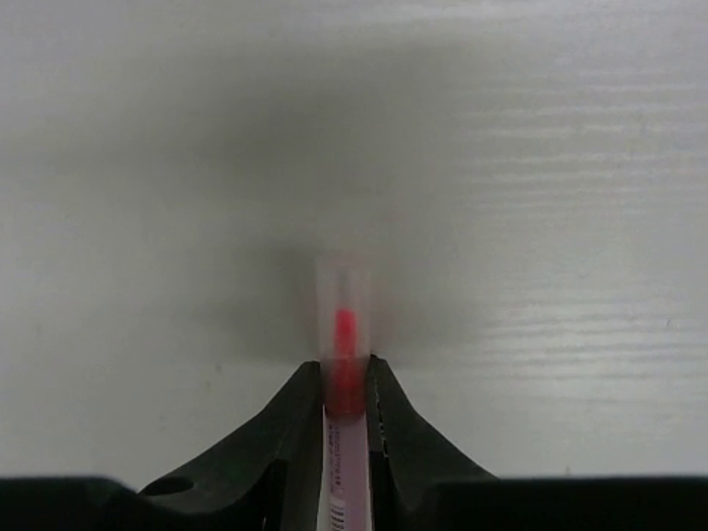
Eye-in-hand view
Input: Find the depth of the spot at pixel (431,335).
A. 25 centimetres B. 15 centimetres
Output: B. 15 centimetres
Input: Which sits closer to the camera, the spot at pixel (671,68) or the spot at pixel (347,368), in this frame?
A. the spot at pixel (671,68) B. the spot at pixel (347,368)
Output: A. the spot at pixel (671,68)
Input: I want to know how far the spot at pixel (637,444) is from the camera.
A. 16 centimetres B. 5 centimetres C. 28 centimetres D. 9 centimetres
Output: A. 16 centimetres
